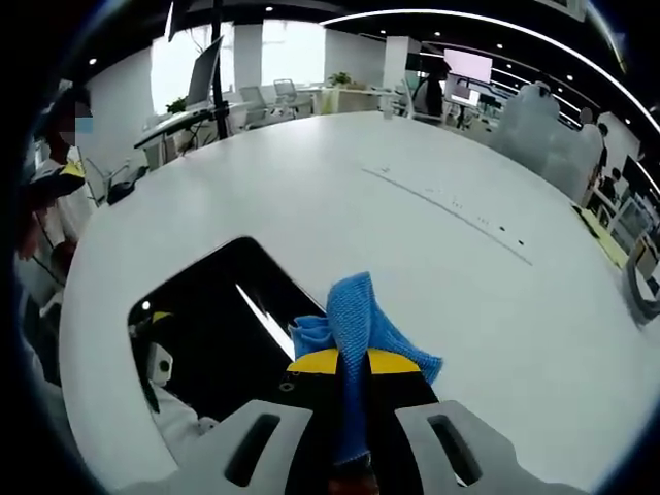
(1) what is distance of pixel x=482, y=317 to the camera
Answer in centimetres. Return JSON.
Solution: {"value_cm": 15.1}
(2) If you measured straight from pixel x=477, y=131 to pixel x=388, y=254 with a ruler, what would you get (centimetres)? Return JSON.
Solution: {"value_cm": 252.5}
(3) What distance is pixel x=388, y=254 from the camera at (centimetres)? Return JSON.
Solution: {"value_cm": 20.0}
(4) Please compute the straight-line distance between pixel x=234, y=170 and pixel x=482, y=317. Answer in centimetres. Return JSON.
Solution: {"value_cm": 41.5}
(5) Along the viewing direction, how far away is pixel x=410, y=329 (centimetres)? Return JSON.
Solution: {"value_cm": 14.7}
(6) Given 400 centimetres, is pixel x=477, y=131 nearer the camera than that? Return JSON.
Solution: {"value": true}
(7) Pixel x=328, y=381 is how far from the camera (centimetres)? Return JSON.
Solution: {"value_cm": 7.6}
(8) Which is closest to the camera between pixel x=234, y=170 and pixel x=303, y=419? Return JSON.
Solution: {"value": "pixel x=303, y=419"}
